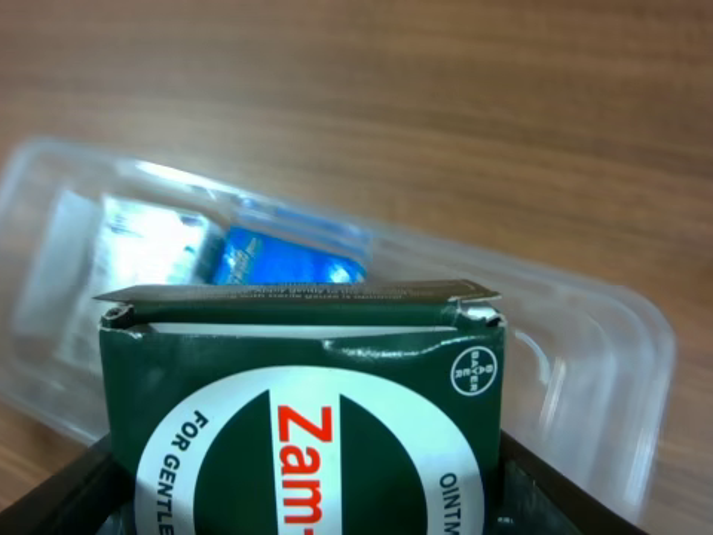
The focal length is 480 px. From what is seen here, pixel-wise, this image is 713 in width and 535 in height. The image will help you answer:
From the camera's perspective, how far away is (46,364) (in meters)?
0.330

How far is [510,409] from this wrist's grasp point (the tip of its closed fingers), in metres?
0.204

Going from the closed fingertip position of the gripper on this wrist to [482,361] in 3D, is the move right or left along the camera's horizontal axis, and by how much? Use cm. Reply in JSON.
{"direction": "right", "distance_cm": 2.6}

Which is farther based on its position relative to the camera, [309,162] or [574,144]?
[309,162]

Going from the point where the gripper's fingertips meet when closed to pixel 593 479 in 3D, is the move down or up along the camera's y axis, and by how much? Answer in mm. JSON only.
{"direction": "down", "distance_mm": 75}

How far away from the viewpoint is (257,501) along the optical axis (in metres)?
0.073

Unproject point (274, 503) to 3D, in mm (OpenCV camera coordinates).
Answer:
(-13, 36, 74)

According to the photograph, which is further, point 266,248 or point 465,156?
point 465,156

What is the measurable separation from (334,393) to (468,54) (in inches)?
11.99

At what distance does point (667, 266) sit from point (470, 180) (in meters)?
0.116

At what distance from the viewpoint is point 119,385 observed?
69mm

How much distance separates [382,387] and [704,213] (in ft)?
0.919

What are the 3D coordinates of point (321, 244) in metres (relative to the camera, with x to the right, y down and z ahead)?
(-0.023, -0.015, 0.310)

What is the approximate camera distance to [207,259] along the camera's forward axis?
0.916 ft

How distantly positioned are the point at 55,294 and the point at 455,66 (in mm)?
293

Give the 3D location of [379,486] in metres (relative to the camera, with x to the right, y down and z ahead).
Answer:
(0.003, 0.034, 0.075)

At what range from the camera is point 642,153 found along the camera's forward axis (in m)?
0.288

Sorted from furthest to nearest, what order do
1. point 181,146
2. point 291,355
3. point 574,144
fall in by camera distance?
point 181,146 > point 574,144 > point 291,355

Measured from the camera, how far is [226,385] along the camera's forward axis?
7.0cm

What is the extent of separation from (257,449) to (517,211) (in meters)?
0.255

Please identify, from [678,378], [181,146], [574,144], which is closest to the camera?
[678,378]

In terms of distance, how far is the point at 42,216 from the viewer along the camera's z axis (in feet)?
1.170

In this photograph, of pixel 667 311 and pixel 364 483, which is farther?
pixel 667 311

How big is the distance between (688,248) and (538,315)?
8.6 centimetres

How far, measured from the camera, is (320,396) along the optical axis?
0.232 ft

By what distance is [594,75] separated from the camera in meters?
0.302

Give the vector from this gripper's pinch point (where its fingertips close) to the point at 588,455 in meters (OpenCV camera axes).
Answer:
(0.129, 0.064, 0.166)
